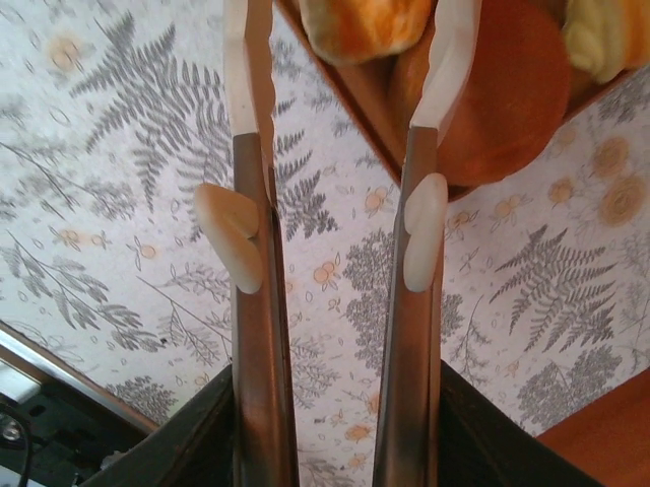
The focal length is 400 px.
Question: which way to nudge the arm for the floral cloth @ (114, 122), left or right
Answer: Going by the photo, left.

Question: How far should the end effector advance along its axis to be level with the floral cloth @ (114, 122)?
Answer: Something like 5.4 inches.

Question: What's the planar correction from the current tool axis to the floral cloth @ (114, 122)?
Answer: Go 4.4 inches to the left and 1.5 inches up.

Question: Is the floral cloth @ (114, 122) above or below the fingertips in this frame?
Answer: In the frame, the floral cloth @ (114, 122) is above the fingertips.

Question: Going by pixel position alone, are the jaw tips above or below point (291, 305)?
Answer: The jaw tips appear below point (291, 305) in the image.

